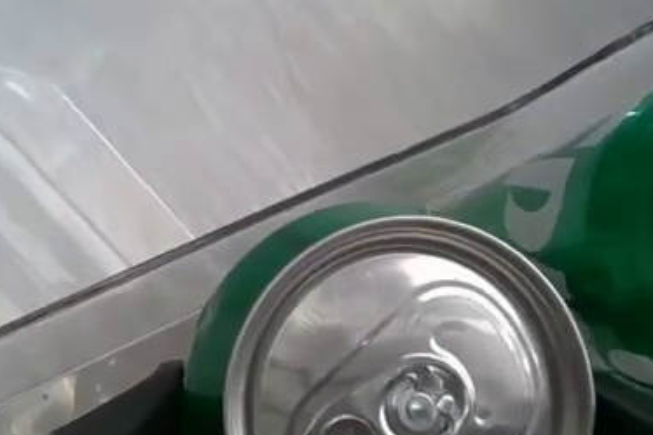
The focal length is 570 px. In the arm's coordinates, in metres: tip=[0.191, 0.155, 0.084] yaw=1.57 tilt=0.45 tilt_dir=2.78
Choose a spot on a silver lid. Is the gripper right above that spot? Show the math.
Silver lid: pixel (409, 392)
Where the gripper would land: (380, 384)
Error right in the image ≈ -0.003 m
Error up in the image ≈ 0.002 m
Image right, in the arm's axes = (cos(yaw), sin(yaw)) = (cos(1.57), sin(1.57)) = (0.001, 1.000)
Image up, in the arm's axes = (-sin(yaw), cos(yaw)) = (-1.000, 0.001)
Move = error right × image right + error up × image up = -0.003 × (0.001, 1.000) + 0.002 × (-1.000, 0.001) = (-0.002, -0.003) m
Goal = tip + move = (0.191, 0.155) + (-0.002, -0.003) = (0.189, 0.152) m
Distance to move = √((-0.002)² + (-0.003)²) = 0.004 m
Lined up (within 0.02 m)? 0.004 < 0.02, so yes
